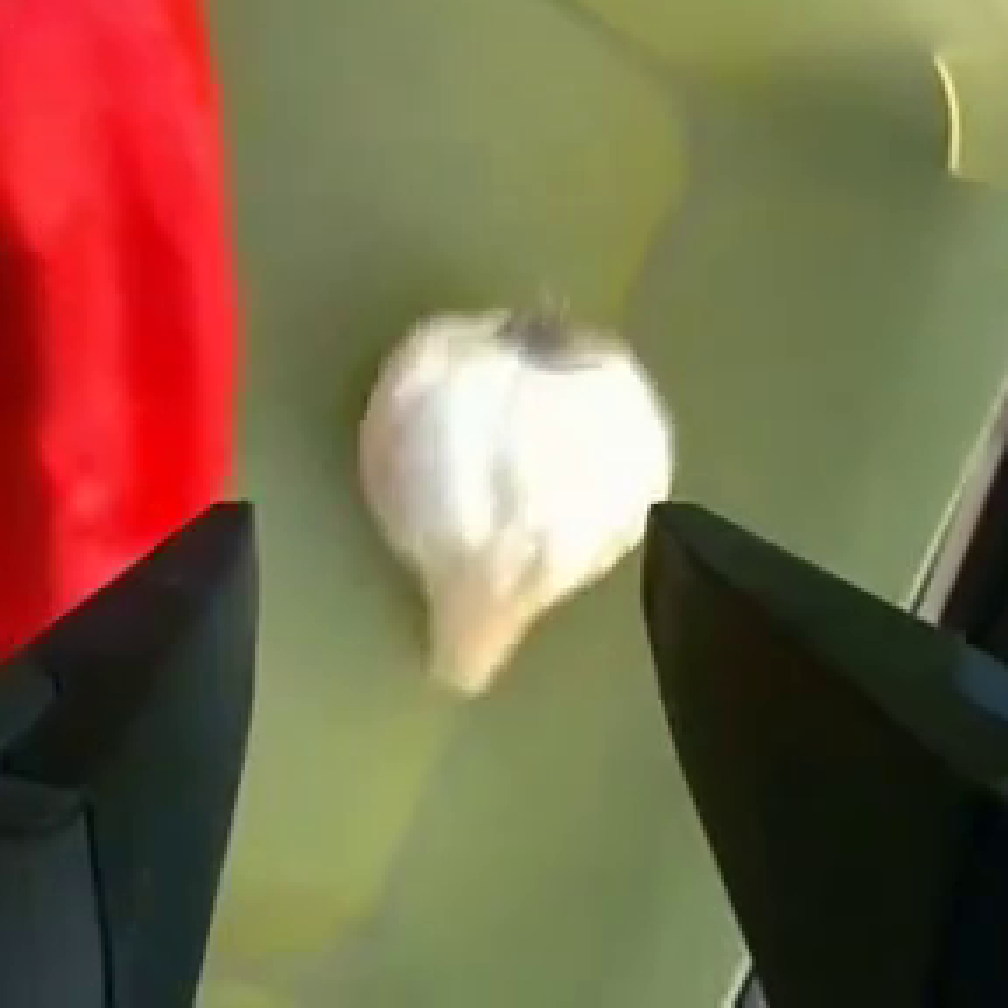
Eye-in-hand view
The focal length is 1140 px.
Operator: To close the gap between the glossy red pepper at pixel (x=36, y=169) and the white garlic bulb at pixel (x=516, y=481) by moving only the glossy red pepper at pixel (x=36, y=169), which way should the arm slide it in the image, left or right?
Robot: right
Operator: If this image loads line by line from the bottom up, which of the glossy red pepper at pixel (x=36, y=169) or the white garlic bulb at pixel (x=516, y=481) appears on screen first?
Robot: the white garlic bulb
Operator: Sweeping across the image from its left edge, which of the white garlic bulb at pixel (x=516, y=481) or the glossy red pepper at pixel (x=36, y=169) would the gripper draw level with first?
Robot: the glossy red pepper
